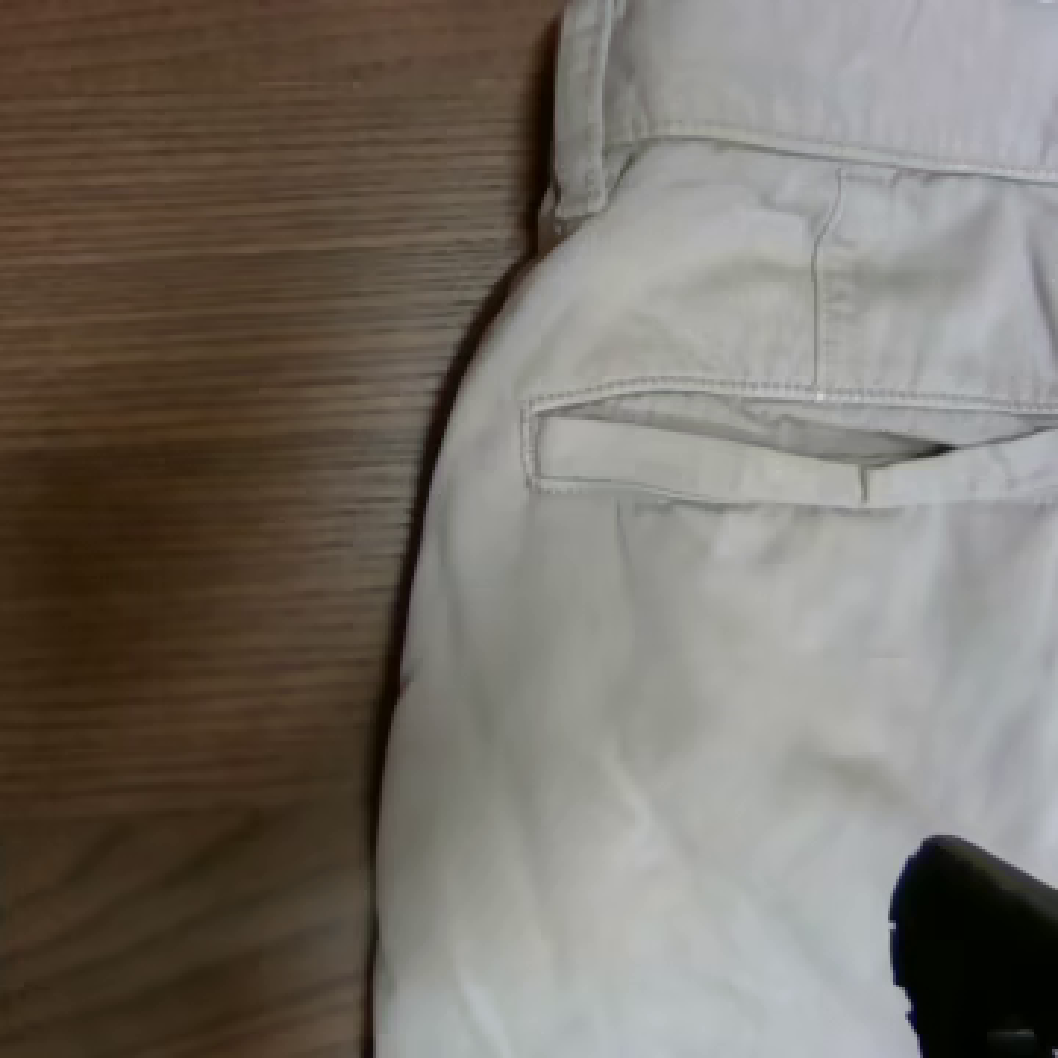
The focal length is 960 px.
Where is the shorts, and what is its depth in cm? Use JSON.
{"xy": [900, 568], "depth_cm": 22.9}
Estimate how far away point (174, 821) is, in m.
0.23
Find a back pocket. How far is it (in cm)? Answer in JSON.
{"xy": [718, 445], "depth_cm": 21.9}
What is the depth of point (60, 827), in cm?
23.0
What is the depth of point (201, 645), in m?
0.23
